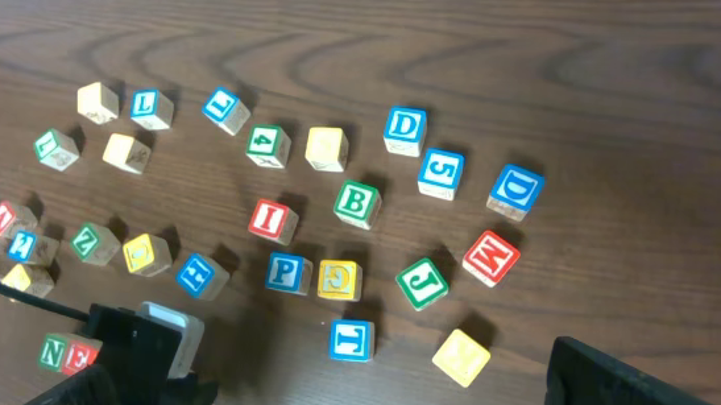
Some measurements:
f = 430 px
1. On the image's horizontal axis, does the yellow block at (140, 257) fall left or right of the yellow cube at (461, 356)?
left
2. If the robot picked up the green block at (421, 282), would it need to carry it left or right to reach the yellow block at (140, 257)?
left
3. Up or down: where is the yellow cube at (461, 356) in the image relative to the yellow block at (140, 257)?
down
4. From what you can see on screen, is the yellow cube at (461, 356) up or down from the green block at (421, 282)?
down
